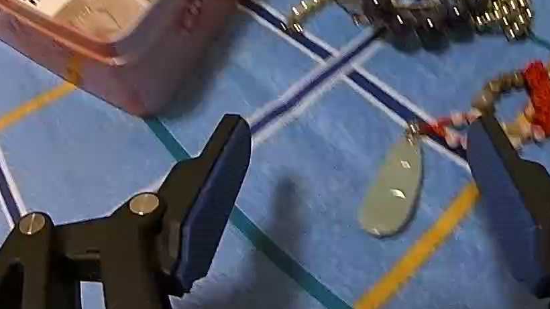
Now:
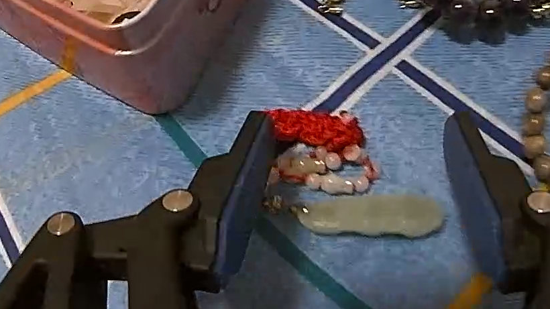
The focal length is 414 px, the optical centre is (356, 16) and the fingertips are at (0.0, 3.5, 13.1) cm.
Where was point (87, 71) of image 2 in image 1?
[87, 81]
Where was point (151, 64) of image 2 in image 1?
[138, 75]
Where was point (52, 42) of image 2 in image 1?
[59, 58]
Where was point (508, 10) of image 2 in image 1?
[450, 22]
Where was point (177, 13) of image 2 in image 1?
[158, 31]
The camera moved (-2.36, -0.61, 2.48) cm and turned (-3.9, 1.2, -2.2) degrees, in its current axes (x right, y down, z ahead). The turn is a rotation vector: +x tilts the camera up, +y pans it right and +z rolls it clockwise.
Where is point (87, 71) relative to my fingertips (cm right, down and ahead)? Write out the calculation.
Same point in image 1: (87, 81)
Lens distortion: large, but it mostly cancels out here
Corrected for the turn = (87, 81) rotated by (3.9, -1.2, 2.2) degrees = (75, 43)
Parallax in y = 43 - 71 = -28 px
Pixels from centre = 43 - 16 = 27 px
Depth = (focal length × move down - pixels from centre × move ahead) / parallax = (414 × (-0.61) - 27 × 2.48) / (-28) = (-252.54 - 66.96) / (-28) = -319.5 / (-28) = 11.4 cm
Right of the camera ≈ -8.9 cm
Down from the camera ≈ 1.8 cm
From the fingertips = (right, down, depth) - fingertips = (-8.9, 1.8, 11.4) - (0.0, 3.5, 13.1) = (-8.9, -1.7, -1.7) cm
Between the fingers? no
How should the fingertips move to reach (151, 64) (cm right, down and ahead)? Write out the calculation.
Same point in image 1: (138, 75)
Lens distortion: too large to triangulate
Depth by eye ≈ 11.2 cm
Right of the camera ≈ -6.1 cm
Down from the camera ≈ 1.5 cm
From the fingertips = (right, down, depth) - fingertips = (-6.1, 1.5, 11.2) - (0.0, 3.5, 13.1) = (-6.1, -2.0, -1.9) cm
Between the fingers? no
